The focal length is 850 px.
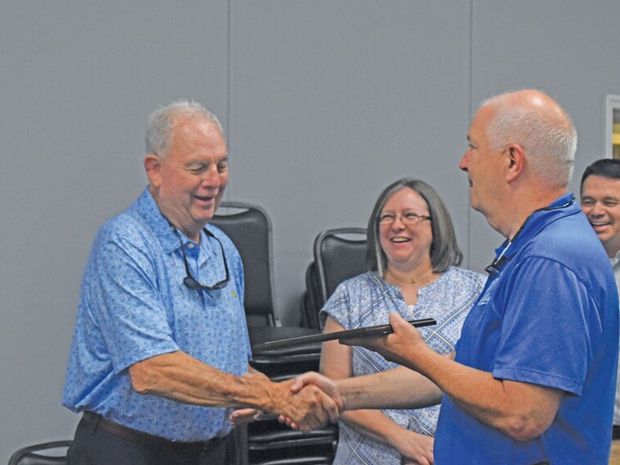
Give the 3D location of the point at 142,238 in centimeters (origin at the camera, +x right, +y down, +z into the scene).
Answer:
(-44, 1, 223)

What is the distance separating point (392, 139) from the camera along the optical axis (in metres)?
4.44

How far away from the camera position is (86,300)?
2.22m

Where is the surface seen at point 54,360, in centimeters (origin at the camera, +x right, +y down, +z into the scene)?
(-109, 55, 364)

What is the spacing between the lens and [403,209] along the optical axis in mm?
2871

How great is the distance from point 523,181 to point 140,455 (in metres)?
1.17

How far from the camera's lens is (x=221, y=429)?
91.3 inches

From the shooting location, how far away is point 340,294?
2767mm

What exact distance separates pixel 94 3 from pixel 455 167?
203 cm

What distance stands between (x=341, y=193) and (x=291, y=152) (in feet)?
1.11

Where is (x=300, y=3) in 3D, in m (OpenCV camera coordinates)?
(-0.05, -1.14, 4.23)

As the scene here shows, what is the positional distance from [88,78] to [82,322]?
1.80 meters

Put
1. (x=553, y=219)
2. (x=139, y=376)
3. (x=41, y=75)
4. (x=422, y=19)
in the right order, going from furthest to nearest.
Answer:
1. (x=422, y=19)
2. (x=41, y=75)
3. (x=139, y=376)
4. (x=553, y=219)

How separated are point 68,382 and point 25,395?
4.95 feet

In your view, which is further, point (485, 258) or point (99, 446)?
point (485, 258)

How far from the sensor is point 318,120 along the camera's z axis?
14.0ft

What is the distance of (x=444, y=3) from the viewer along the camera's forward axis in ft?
15.1

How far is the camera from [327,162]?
4.28 meters

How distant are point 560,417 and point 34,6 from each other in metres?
2.92

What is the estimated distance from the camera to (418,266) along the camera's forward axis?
2.82m

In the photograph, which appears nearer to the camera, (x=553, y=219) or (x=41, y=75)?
(x=553, y=219)

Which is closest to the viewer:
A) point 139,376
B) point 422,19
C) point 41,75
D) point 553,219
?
point 553,219

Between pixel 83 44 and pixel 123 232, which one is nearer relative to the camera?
pixel 123 232
